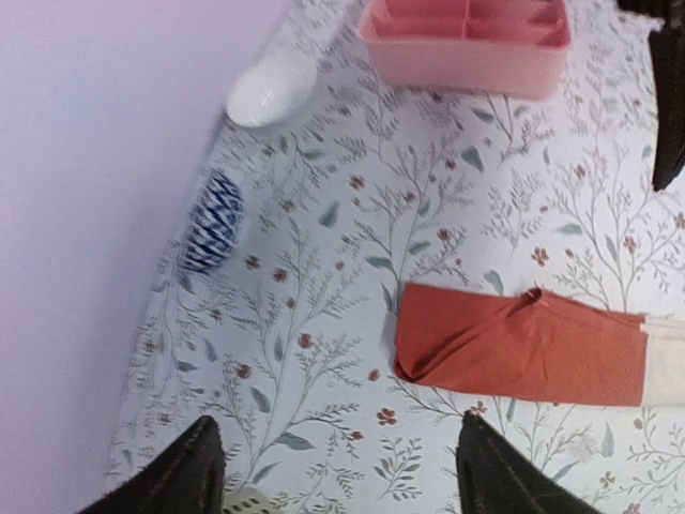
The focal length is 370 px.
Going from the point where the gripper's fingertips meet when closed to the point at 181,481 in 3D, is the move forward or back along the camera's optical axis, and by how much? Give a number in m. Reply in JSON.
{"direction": "back", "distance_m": 0.027}

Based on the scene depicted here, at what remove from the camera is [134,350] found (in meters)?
0.406

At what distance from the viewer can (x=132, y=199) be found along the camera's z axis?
0.385 metres

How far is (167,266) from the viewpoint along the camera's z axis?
1.421 feet

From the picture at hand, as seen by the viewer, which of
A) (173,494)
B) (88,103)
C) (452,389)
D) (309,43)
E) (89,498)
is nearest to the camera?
(173,494)

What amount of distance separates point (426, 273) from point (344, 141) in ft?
0.603

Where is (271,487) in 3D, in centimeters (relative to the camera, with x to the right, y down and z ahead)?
(-6.6, 22.7, 29.8)

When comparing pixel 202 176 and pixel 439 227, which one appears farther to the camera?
pixel 202 176

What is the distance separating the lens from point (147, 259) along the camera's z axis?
418 millimetres

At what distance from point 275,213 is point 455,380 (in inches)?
10.11

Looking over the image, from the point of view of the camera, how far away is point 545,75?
0.309 metres

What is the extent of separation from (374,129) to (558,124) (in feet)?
0.689

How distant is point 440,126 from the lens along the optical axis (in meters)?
0.375

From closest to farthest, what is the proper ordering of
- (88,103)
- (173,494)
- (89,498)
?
(173,494) → (88,103) → (89,498)

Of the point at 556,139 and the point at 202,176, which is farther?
the point at 202,176

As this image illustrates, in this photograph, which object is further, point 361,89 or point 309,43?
point 309,43

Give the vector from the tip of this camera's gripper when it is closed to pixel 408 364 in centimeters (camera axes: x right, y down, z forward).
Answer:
(5.7, 4.3, 19.9)

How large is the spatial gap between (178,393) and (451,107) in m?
0.449

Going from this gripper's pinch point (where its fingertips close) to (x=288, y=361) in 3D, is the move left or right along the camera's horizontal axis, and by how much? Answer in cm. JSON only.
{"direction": "left", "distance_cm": 4.9}

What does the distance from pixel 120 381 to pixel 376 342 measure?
1.099ft

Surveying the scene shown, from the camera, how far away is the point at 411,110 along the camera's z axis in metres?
0.395

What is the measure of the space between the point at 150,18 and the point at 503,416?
0.563m

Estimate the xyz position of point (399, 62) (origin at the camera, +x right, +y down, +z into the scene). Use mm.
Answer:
(67, -211, 367)

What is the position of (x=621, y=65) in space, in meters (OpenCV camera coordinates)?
(0.359, -0.237, 0.327)

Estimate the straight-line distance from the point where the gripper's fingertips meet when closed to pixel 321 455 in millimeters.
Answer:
243

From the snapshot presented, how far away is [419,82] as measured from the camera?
1.288ft

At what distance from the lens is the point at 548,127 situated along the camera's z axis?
0.334 m
